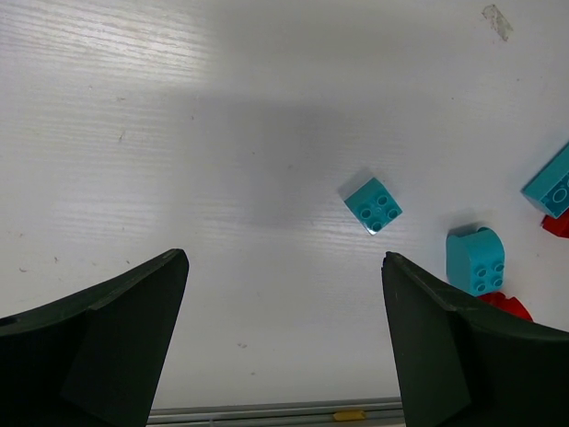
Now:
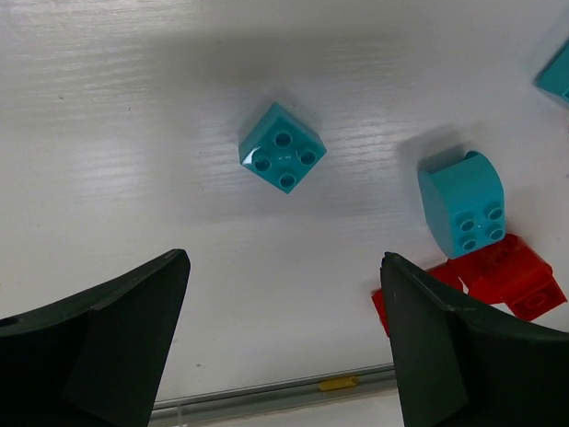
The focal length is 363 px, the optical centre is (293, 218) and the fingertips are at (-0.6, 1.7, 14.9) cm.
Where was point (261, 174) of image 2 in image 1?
[363, 220]
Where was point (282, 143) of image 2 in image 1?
[381, 202]
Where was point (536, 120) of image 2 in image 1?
[521, 214]
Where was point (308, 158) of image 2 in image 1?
[393, 214]
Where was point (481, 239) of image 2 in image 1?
[489, 285]
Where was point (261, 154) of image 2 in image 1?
[367, 207]
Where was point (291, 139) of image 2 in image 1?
[387, 201]
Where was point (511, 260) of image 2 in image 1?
[505, 305]
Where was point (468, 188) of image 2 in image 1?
[483, 248]
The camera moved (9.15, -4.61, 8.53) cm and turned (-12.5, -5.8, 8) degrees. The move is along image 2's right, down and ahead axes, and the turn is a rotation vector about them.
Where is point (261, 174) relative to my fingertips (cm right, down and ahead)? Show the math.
Match in image 1: (363, 220)
Lens distortion: small
With the camera's turn undone = (363, 220) rotated by (12.5, 5.8, -8) degrees = (398, 126)
Parallax in x = 398 − 261 = 137 px
Pixels from centre = 398 − 293 = 105 px
Depth = (focal length × move right − pixels from centre × move ahead) / parallax = (363 × 9.15 − 105 × 8.53) / 137 = (3321.45 − 895.65) / 137 = 2425.8 / 137 = 17.7 cm
Right of the camera = (x − centre x) × depth / focal length = (261 − 293) × 17.7 / 363 = -1.6 cm
Down from the camera = (y − centre y) × depth / focal length = (174 − 218) × 17.7 / 363 = -2.1 cm
Offset = (right, down, depth) − fingertips = (-1.6, -2.1, 17.7) − (-0.6, 1.7, 14.9) = (-1.0, -3.8, 2.8) cm
Between the fingers? no
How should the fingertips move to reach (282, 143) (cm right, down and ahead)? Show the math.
Match in image 1: (381, 202)
Lens distortion: small
With the camera's turn undone = (381, 202) rotated by (12.5, 5.8, -8) degrees = (416, 103)
Parallax in x = 416 − 282 = 134 px
Pixels from centre = 416 − 293 = 123 px
Depth = (focal length × move right − pixels from centre × move ahead) / parallax = (363 × 9.15 − 123 × 8.53) / 134 = (3321.45 − 1049.19) / 134 = 2272.26 / 134 = 17.0 cm
Right of the camera = (x − centre x) × depth / focal length = (282 − 293) × 17.0 / 363 = -0.5 cm
Down from the camera = (y − centre y) × depth / focal length = (143 − 218) × 17.0 / 363 = -3.5 cm
Offset = (right, down, depth) − fingertips = (-0.5, -3.5, 17.0) − (-0.6, 1.7, 14.9) = (0.1, -5.2, 2.1) cm
Between the fingers? no
